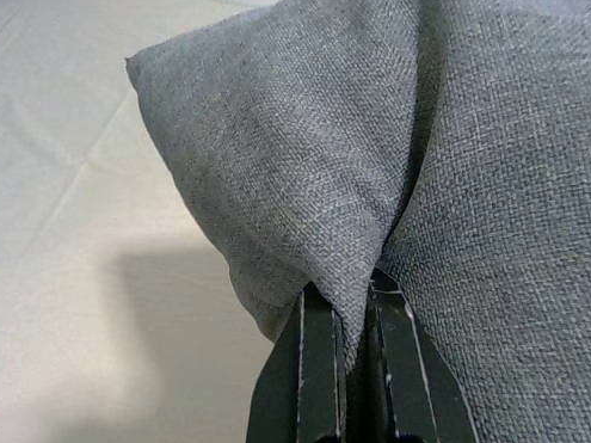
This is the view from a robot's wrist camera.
* **depth of the surface at <439, 269>:** 3.7 inches.
* **closer: the surface at <123, 242> or the surface at <411, 400>:** The surface at <411, 400>.
* **deeper object, the surface at <413, 201> vs the surface at <562, 416>:** The surface at <413, 201>.
* **the surface at <556, 174> camera range:** 3.5 inches.
* **range to the surface at <284, 334>:** 3.2 inches.
